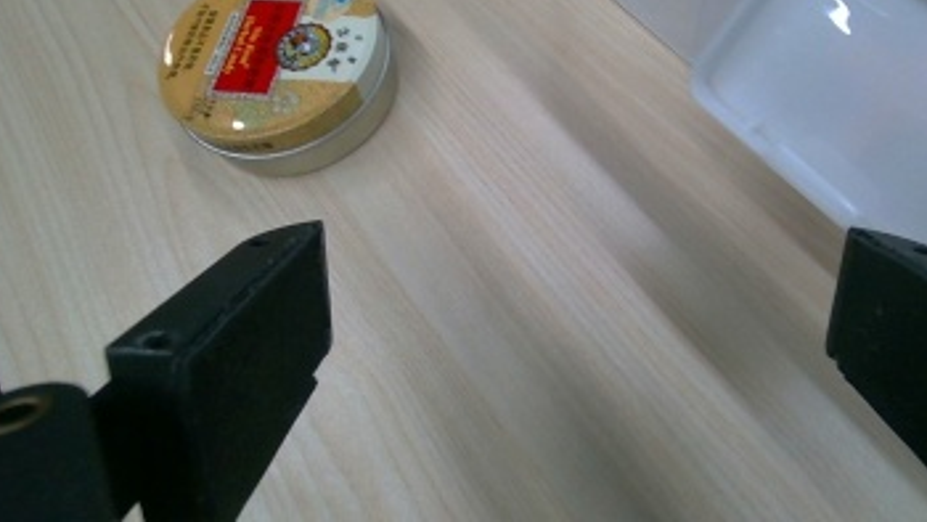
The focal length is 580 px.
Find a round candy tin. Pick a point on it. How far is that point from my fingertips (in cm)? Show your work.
Where the fingertips would meet: pixel (565, 248), depth ≈ 11.2 cm
Round candy tin: pixel (276, 75), depth ≈ 17.0 cm
Ahead = object depth − fingertip depth = 17.0 − 11.2 = 5.8 cm
Right of the fingertips ≈ -8.1 cm
Down from the fingertips ≈ -4.7 cm
Distance = √(ahead² + right² + down²) = √(5.8² + (-8.1)² + (-4.7)²) = 11.0 cm
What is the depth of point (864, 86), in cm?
10.6
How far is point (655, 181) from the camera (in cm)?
17.2
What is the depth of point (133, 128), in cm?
19.6
